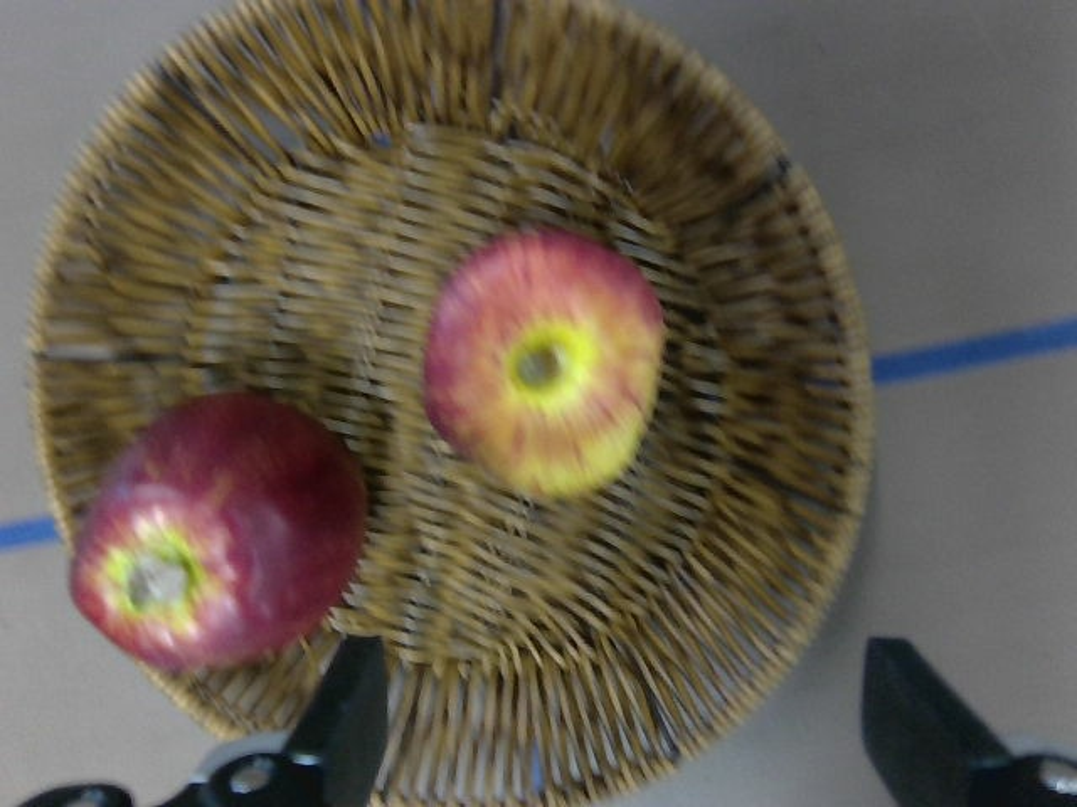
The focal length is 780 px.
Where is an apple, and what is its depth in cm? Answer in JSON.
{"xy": [547, 328], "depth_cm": 19.6}
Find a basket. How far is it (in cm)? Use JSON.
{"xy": [275, 202], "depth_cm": 24.9}
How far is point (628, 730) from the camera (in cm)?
26.5
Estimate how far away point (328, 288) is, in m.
0.26
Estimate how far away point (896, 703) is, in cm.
13.1
